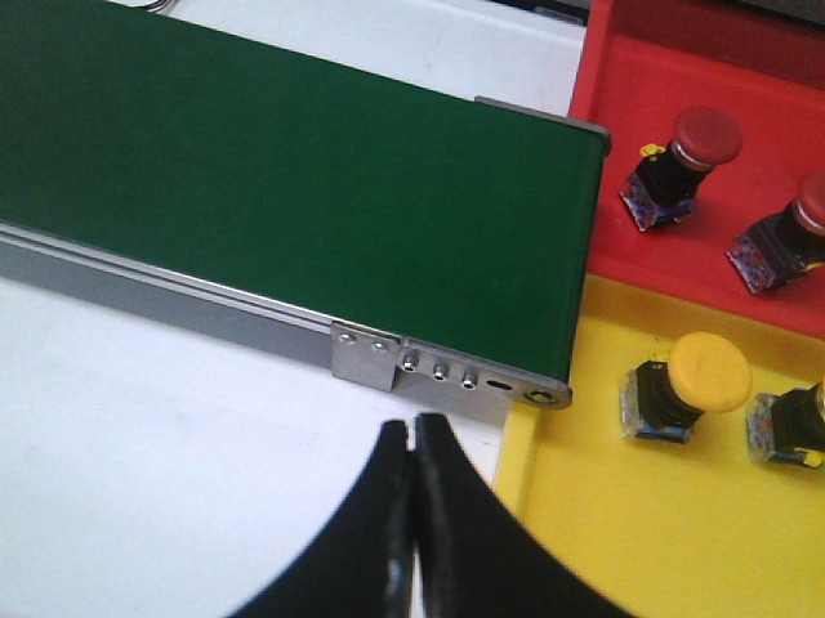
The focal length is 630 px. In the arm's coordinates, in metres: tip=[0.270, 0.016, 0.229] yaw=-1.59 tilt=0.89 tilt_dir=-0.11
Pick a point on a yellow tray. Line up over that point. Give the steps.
Yellow tray: at (691, 528)
Where the gripper would land: (373, 591)
Offset right in the picture ≈ 0.160 m
Offset up in the picture ≈ 0.029 m
Picture right, in the arm's axes = (cos(yaw), sin(yaw)) = (cos(-1.59), sin(-1.59)) = (-0.019, -1.000)
Picture up, in the arm's axes = (-sin(yaw), cos(yaw)) = (1.000, -0.019)
Move = offset right × picture right + offset up × picture up = 0.160 × (-0.019, -1.000) + 0.029 × (1.000, -0.019) = (0.026, -0.161) m
Target = tip + move = (0.270, 0.016) + (0.026, -0.161) = (0.296, -0.145) m
Length of the move = √(0.026² + (-0.161)²) = 0.163 m
Lined up already (within 0.02 m)? 0.163 ≥ 0.02, so no
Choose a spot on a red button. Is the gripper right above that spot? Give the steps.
Red button: at (709, 135)
Where the gripper would land: (373, 591)
Offset right in the picture ≈ 0.173 m
Offset up in the picture ≈ 0.214 m
Picture right, in the arm's axes = (cos(yaw), sin(yaw)) = (cos(-1.59), sin(-1.59)) = (-0.019, -1.000)
Picture up, in the arm's axes = (-sin(yaw), cos(yaw)) = (1.000, -0.019)
Move = offset right × picture right + offset up × picture up = 0.173 × (-0.019, -1.000) + 0.214 × (1.000, -0.019) = (0.211, -0.177) m
Target = tip + move = (0.270, 0.016) + (0.211, -0.177) = (0.481, -0.161) m
Length of the move = √(0.211² + (-0.177)²) = 0.275 m
Lined up (within 0.02 m)? 0.275 ≥ 0.02, so no
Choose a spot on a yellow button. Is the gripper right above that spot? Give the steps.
Yellow button: at (709, 370)
Where the gripper would land: (373, 591)
Offset right in the picture ≈ 0.144 m
Offset up in the picture ≈ 0.082 m
Picture right, in the arm's axes = (cos(yaw), sin(yaw)) = (cos(-1.59), sin(-1.59)) = (-0.019, -1.000)
Picture up, in the arm's axes = (-sin(yaw), cos(yaw)) = (1.000, -0.019)
Move = offset right × picture right + offset up × picture up = 0.144 × (-0.019, -1.000) + 0.082 × (1.000, -0.019) = (0.079, -0.146) m
Target = tip + move = (0.270, 0.016) + (0.079, -0.146) = (0.349, -0.130) m
Length of the move = √(0.079² + (-0.146)²) = 0.166 m
Lined up (within 0.02 m)? 0.166 ≥ 0.02, so no
